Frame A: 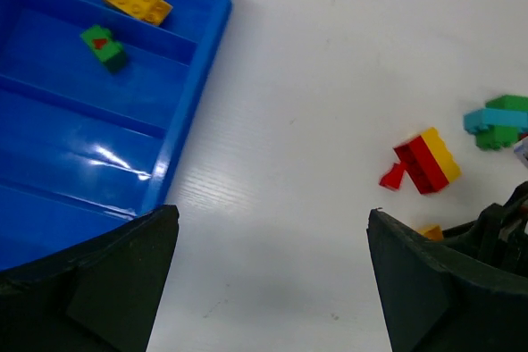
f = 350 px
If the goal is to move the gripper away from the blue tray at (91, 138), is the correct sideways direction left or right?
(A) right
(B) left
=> A
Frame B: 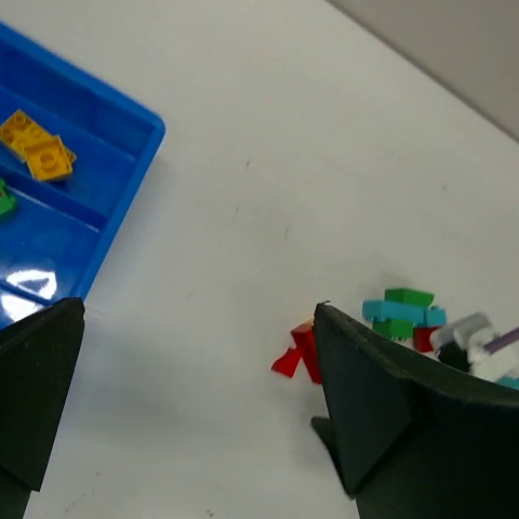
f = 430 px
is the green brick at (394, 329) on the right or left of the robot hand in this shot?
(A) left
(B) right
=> B
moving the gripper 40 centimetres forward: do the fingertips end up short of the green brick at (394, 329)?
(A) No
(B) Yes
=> A
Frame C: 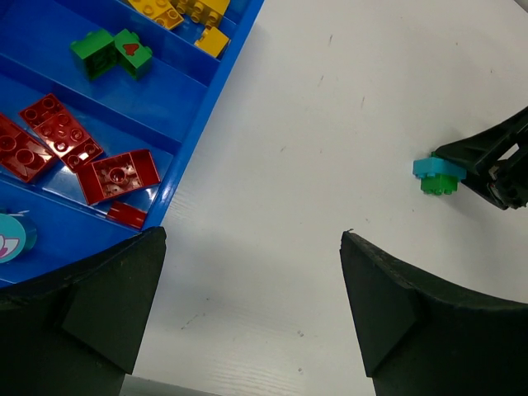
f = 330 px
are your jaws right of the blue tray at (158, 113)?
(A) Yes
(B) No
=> A
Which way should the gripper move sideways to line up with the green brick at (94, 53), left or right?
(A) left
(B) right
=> A
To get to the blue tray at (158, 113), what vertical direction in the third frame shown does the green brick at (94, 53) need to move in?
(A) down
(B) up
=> A
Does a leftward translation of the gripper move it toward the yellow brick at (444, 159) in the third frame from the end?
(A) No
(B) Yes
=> A
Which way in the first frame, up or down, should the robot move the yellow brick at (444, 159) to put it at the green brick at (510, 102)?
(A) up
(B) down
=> A
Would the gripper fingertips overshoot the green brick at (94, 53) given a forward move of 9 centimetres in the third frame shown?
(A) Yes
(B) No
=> B
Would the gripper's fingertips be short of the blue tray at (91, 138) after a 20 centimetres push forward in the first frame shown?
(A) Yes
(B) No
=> B
